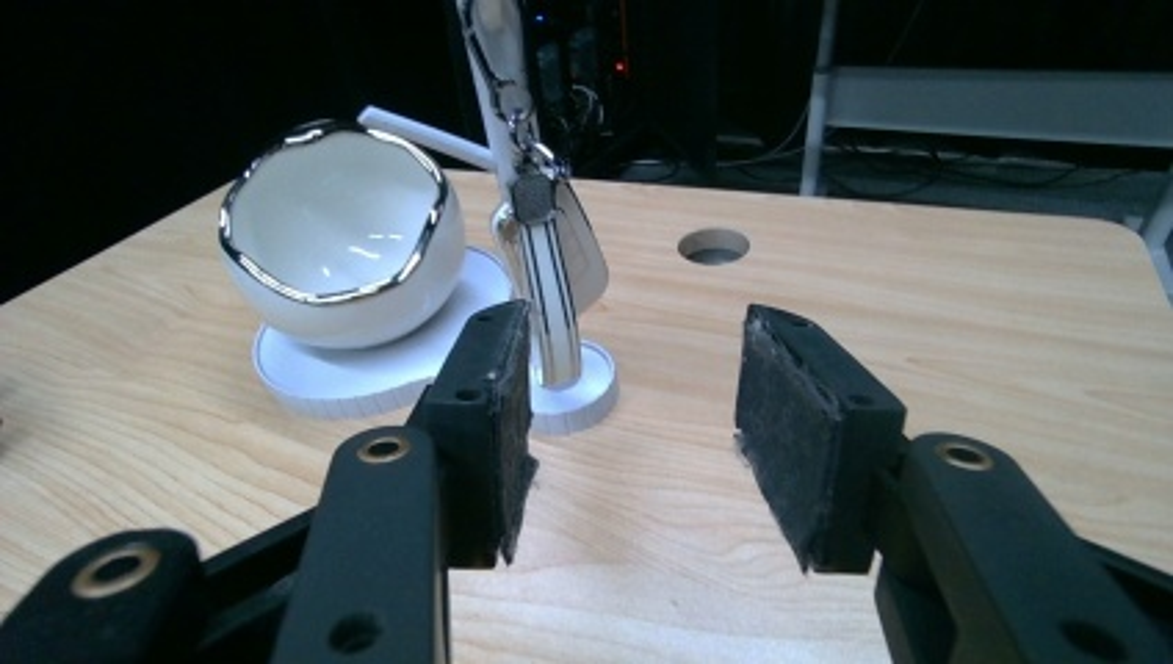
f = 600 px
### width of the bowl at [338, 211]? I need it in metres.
Approximately 0.131 metres

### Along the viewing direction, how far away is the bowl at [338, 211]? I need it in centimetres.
Approximately 38.0 centimetres

